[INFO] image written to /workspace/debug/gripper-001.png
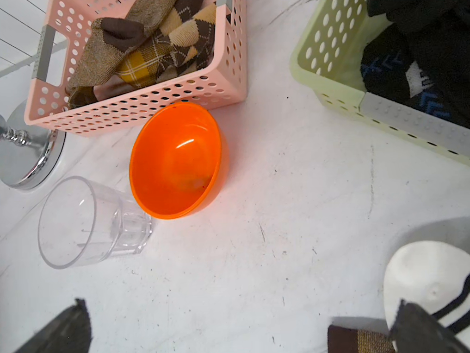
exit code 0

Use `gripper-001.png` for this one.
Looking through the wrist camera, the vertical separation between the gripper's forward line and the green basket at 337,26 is 5 cm up.
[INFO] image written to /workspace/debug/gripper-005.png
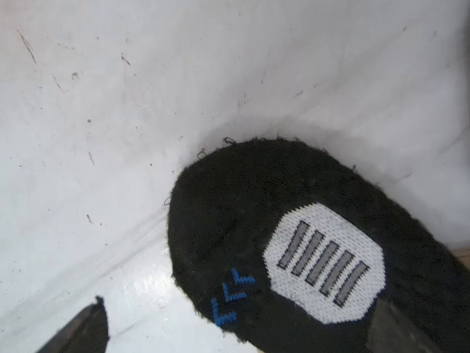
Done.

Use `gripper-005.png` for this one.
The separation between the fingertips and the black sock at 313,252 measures 5 cm.
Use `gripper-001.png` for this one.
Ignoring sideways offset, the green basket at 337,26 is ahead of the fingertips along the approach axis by 23 cm.
